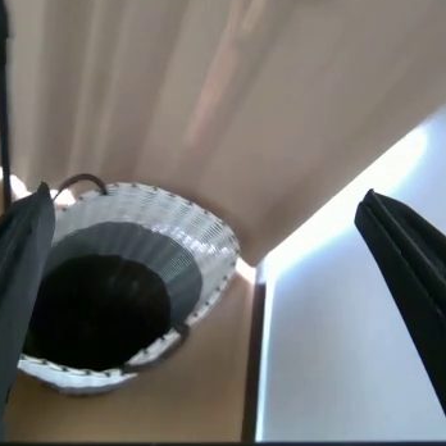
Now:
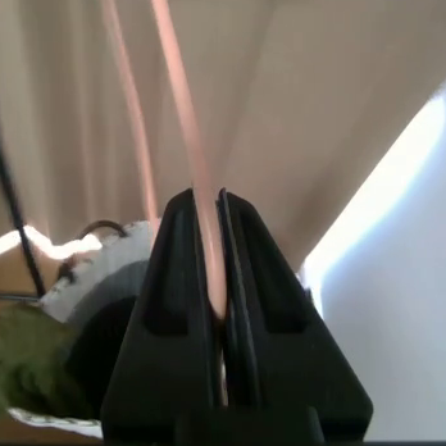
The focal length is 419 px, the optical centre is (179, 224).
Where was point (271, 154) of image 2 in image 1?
[259, 147]
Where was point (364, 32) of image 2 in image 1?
[372, 49]
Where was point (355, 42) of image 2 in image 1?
[362, 57]
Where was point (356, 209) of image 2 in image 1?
[327, 215]
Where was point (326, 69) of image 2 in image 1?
[329, 77]
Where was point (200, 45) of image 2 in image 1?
[217, 24]
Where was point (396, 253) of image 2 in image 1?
[354, 262]
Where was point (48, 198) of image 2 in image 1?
[32, 142]
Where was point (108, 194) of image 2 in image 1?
[93, 151]
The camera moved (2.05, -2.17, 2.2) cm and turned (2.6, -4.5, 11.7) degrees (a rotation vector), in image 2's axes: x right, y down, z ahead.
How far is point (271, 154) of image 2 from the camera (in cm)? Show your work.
Match in image 1: (259, 147)
Lens distortion: small
With the camera's turn undone = (259, 147) rotated by (-2.6, 4.5, -11.7) degrees = (277, 147)
Parallax in y = 147 − 154 = -7 px, too small to triangulate
Depth by eye ≈ 99.8 cm
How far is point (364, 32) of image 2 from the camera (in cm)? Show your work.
Match in image 1: (372, 49)
Lens distortion: small
With the camera's turn undone = (372, 49) rotated by (-2.6, 4.5, -11.7) degrees = (370, 26)
Parallax in x = 370 − 364 = 6 px, too small to triangulate
Depth by eye ≈ 72.5 cm
